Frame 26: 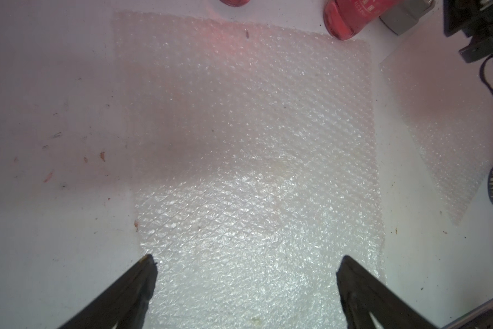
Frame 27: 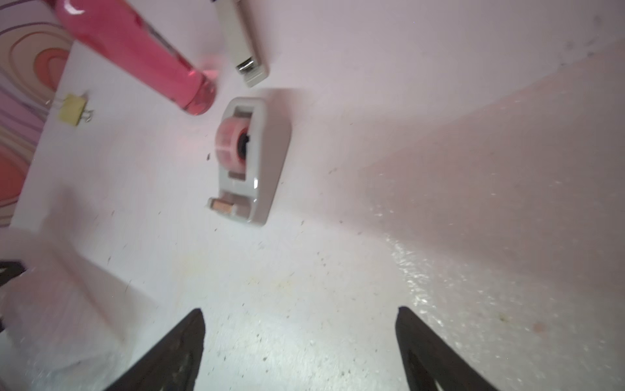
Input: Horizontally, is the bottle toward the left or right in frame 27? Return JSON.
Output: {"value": "left"}
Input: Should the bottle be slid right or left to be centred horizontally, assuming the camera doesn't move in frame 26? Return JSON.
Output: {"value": "left"}
